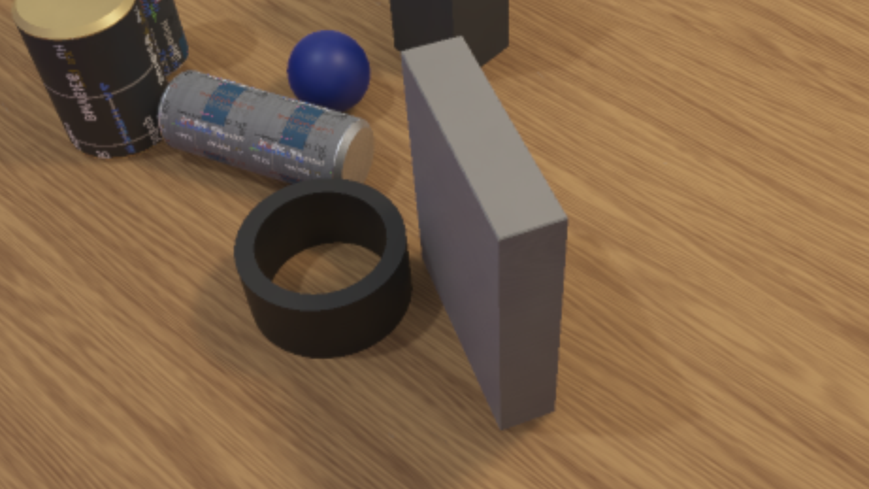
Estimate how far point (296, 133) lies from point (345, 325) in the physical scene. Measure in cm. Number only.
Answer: 14
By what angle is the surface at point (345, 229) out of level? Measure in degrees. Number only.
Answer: 90
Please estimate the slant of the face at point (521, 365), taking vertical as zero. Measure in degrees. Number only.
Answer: 0
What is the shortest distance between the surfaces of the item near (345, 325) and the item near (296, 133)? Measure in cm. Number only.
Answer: 1
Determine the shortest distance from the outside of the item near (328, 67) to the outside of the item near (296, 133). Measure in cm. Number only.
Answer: 1
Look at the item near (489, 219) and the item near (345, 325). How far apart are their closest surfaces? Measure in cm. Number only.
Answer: 1
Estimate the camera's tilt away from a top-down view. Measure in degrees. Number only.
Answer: 39
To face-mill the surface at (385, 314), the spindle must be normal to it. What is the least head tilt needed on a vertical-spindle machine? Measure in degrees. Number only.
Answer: 90
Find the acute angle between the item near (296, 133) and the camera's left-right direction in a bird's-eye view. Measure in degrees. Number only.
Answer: 24
